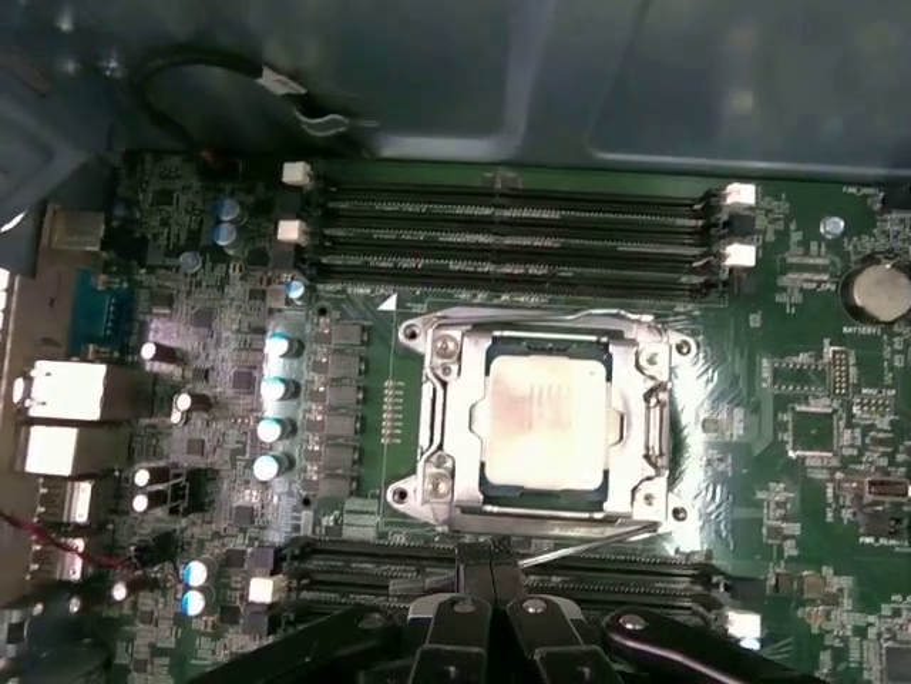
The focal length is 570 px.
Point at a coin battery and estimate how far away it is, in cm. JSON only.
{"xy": [871, 292], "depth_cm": 19.0}
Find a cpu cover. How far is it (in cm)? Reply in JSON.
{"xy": [459, 413], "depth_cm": 18.9}
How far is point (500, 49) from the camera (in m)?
0.144
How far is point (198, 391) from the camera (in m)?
0.198
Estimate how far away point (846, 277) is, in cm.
19.6
